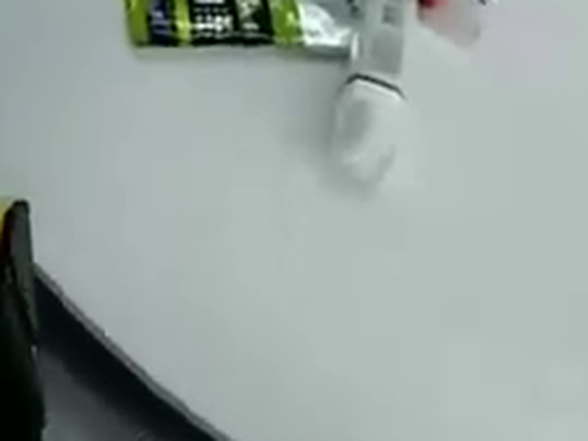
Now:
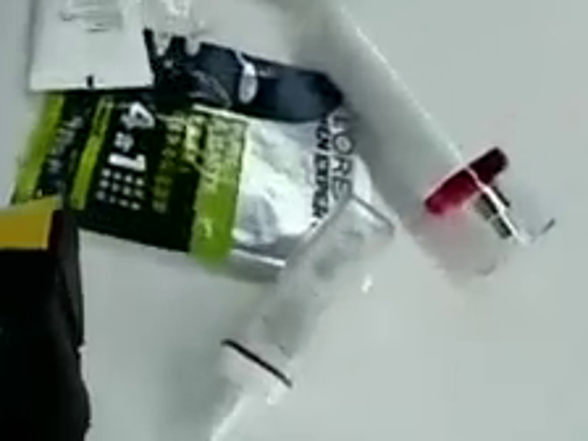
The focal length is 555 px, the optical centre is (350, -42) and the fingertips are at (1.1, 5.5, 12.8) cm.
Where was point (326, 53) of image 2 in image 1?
out of view
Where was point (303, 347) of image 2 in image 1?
[401, 69]
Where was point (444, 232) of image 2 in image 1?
[437, 17]
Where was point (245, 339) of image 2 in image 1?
[362, 69]
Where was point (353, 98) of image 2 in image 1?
out of view
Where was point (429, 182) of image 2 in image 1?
out of view
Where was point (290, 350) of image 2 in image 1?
[395, 71]
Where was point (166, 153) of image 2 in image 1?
out of view
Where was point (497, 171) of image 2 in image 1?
out of view
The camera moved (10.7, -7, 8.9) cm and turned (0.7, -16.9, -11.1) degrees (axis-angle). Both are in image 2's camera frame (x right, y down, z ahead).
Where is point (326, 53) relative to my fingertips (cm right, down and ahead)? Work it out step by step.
Match in image 1: out of view, so can't triangulate
Estimated depth: about 29.9 cm
Right of the camera = (x - centre x) * depth / focal length = (326 - 350) * 29.9 / 555 = -1.3 cm
Down from the camera = (y - centre y) * depth / focal length = (53 - (-42)) * 29.9 / 555 = 5.1 cm
Offset = (right, down, depth) - fingertips = (-1.3, 5.1, 29.9) - (1.1, 5.5, 12.8) = (-2.4, -0.4, 17.1) cm
Between the fingers? no
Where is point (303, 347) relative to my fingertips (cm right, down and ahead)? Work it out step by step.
Match in image 1: (401, 69)
Lens distortion: significant, but it mostly cancels in the depth
Corrected for the turn = (401, 69) rotated by (-0.7, 16.9, 11.1) degrees = (550, 109)
Shift in x = 550 - 303 = 247 px
Pixels from centre = 550 - 350 = 200 px
Depth = (focal length * move right - pixels from centre * move ahead) / shift = (555 * 10.7 - 200 * 8.9) / 247 = (5938.5 - 1780) / 247 = 4158.5 / 247 = 16.8 cm
Right of the camera: about -1.8 cm
Down from the camera: about 14.4 cm
Offset = (right, down, depth) - fingertips = (-1.8, 14.4, 16.8) - (1.1, 5.5, 12.8) = (-2.9, 8.9, 4.0) cm
Between the fingers? no
